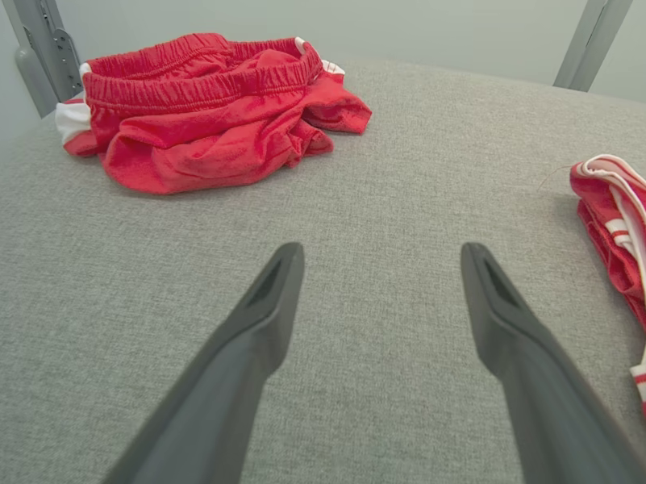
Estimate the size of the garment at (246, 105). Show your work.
Real size ≈ 20.1 cm
Endpoints: (58, 129), (350, 92)
Apparent size = √((350 - 58)² + (129 - 92)²) = 294 px
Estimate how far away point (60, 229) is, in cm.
21.8
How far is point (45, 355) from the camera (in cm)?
17.2
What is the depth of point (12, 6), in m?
0.619
